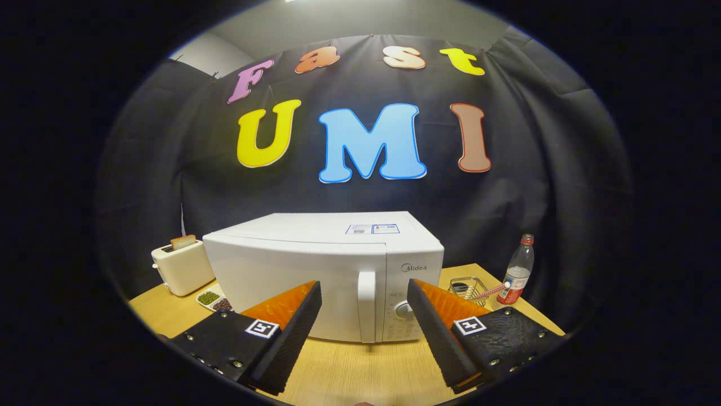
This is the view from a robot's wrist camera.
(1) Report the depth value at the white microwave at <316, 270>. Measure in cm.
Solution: 21.0 cm.
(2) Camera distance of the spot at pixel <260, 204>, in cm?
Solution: 61.7 cm.
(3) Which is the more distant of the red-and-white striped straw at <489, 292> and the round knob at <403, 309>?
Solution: The red-and-white striped straw.
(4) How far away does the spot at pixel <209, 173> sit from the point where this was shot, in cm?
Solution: 59.8 cm.
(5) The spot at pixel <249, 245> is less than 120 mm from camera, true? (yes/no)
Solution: No.
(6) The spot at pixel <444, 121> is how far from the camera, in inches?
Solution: 20.7 in.
